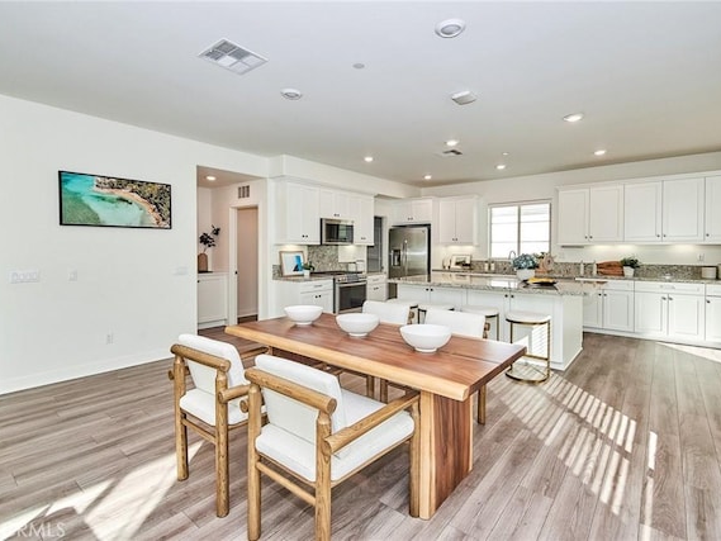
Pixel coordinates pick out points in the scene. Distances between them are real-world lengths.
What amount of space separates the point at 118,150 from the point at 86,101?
0.67m

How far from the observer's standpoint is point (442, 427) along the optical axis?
202 cm

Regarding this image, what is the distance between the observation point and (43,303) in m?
3.75

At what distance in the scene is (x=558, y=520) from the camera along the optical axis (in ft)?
6.23

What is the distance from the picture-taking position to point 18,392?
3.56 metres

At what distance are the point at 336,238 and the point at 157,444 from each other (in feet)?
14.0

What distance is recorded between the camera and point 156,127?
433cm

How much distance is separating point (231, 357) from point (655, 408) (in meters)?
3.43

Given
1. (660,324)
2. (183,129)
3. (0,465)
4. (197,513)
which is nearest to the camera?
(197,513)

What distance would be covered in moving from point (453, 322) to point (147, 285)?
3596 mm

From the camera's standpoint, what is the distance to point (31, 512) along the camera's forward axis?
1.97m

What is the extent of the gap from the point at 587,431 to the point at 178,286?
452 centimetres

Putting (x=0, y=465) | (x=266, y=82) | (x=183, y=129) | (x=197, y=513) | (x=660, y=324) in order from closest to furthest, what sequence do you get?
(x=197, y=513)
(x=0, y=465)
(x=266, y=82)
(x=183, y=129)
(x=660, y=324)

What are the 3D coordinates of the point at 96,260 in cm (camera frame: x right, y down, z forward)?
(-281, -11, 409)

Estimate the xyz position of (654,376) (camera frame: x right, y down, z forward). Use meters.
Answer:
(3.05, 1.10, 3.98)

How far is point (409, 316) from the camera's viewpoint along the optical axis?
134 inches

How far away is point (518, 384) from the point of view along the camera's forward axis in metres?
3.78

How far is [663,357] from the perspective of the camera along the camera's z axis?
4.65 m

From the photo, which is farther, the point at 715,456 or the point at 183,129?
the point at 183,129

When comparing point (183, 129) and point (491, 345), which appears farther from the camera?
point (183, 129)

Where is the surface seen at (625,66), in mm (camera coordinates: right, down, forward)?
(1980, -1526, 2871)

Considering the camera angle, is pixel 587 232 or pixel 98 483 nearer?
pixel 98 483

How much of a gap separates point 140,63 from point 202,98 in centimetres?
65
